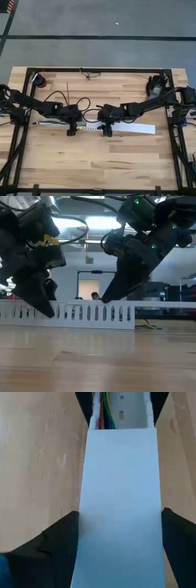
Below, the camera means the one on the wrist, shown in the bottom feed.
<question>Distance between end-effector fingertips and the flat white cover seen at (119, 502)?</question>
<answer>About 1.6 cm straight-line.</answer>
